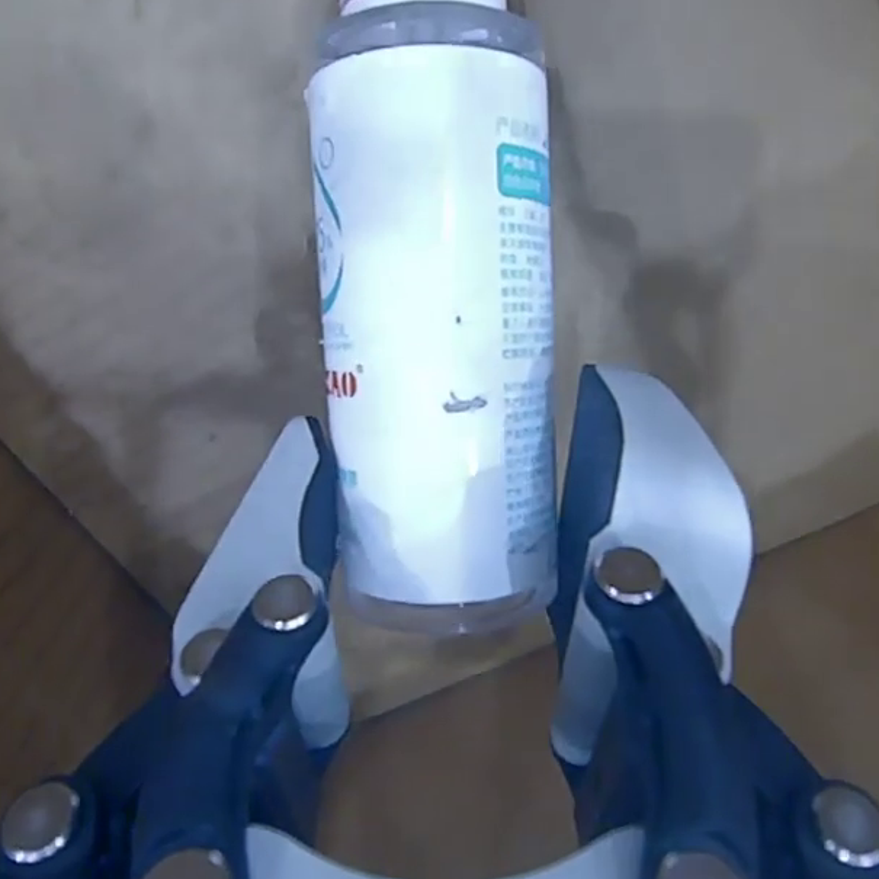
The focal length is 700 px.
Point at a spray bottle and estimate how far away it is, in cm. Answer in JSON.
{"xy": [430, 102], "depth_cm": 8.7}
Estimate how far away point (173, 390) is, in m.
0.165
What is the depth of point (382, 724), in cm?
21.6
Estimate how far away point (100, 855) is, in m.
0.068
